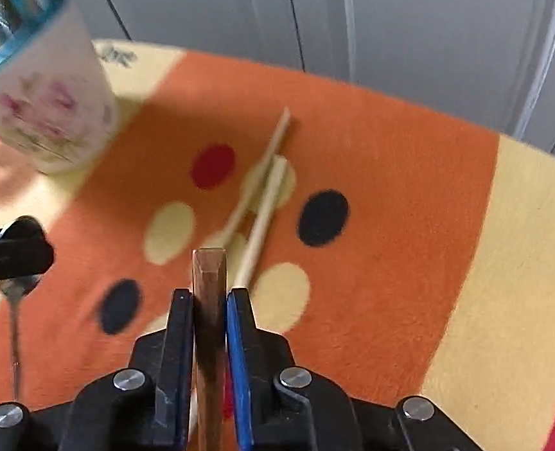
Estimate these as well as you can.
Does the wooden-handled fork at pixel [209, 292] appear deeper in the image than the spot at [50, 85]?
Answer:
No.
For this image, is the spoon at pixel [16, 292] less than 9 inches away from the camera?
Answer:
Yes.
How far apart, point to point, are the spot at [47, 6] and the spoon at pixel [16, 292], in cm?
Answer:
17.0 centimetres.
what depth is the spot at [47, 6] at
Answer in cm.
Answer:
18.2 centimetres.
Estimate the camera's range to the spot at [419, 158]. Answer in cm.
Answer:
23.4 centimetres.
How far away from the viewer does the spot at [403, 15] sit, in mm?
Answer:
462 millimetres.
